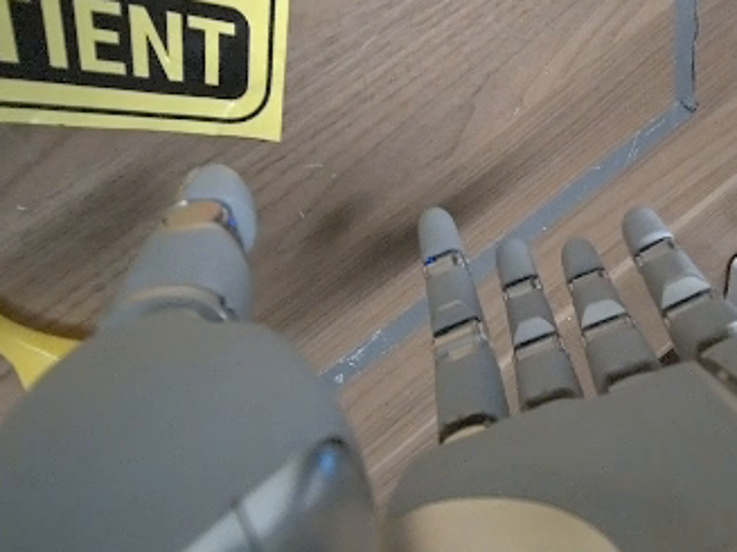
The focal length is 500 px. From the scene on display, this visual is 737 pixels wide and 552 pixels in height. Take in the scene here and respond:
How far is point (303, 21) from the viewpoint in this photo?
202mm

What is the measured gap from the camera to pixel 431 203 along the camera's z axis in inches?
10.55

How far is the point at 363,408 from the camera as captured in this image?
1.098ft

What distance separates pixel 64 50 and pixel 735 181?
44.2 cm

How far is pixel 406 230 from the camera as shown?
0.271 meters

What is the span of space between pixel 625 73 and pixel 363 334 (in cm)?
20.8

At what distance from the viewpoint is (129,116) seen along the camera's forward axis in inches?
7.88

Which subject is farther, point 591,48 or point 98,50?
point 591,48

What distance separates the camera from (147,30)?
0.189 metres

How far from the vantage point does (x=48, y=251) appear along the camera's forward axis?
21.7 cm

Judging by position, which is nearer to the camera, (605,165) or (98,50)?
(98,50)

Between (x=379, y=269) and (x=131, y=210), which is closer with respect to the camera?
(x=131, y=210)

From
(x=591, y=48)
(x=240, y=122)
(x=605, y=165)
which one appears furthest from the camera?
(x=605, y=165)

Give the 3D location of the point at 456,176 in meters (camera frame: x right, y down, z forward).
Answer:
(0.048, -0.049, 0.265)

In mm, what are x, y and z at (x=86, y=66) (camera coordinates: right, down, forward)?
(-88, -63, 189)

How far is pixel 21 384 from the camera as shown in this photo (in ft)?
0.790

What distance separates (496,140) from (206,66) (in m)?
0.140

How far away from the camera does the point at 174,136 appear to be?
0.209m

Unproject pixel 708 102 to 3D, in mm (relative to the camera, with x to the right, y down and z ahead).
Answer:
(236, -112, 307)

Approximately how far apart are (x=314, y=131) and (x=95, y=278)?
0.101 meters

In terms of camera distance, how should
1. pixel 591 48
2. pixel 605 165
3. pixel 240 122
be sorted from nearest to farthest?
pixel 240 122 → pixel 591 48 → pixel 605 165

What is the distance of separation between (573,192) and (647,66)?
0.081 metres

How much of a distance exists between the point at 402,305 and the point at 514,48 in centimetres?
14.3
